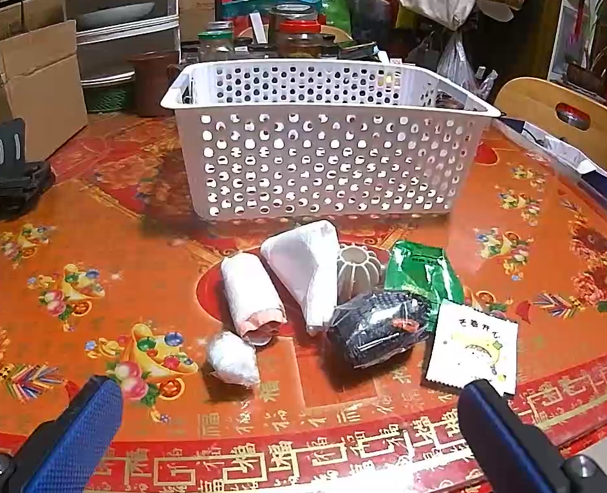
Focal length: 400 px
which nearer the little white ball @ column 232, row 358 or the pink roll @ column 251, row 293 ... little white ball
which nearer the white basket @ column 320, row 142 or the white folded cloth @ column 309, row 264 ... white folded cloth
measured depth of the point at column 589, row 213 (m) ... 0.450
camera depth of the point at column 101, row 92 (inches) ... 26.0
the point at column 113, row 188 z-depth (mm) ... 431
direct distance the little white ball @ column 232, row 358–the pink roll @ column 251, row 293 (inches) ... 2.1
